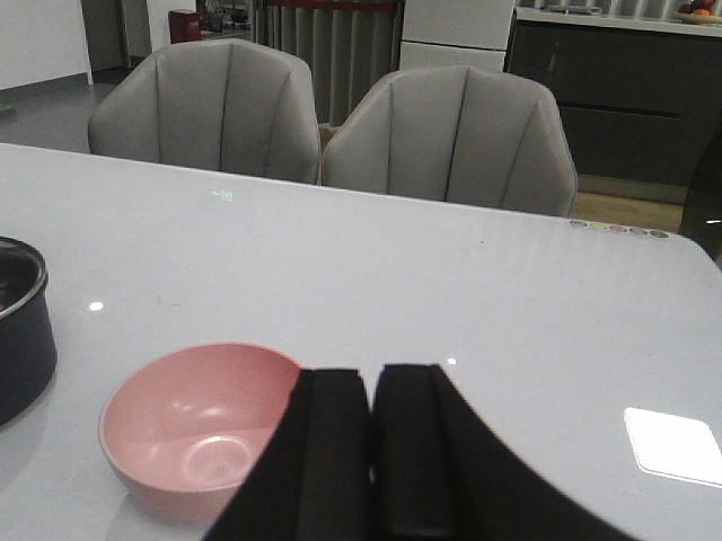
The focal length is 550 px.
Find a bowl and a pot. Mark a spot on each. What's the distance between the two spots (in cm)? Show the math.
Bowl: pixel (188, 423), depth ≈ 39.4 cm
Pot: pixel (28, 357), depth ≈ 39.8 cm
Gap in the image plane ≈ 12.3 cm
Depth gap = 39.8 - 39.4 = 0.4 cm
Total distance = √(gap in the image plane² + depth gap²) = √(12.3² + 0.4²) = 12.3 cm
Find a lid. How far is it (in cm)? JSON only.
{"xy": [24, 273], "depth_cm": 45.9}
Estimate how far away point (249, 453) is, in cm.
38.5
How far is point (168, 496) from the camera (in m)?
0.305
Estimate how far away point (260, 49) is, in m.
1.210
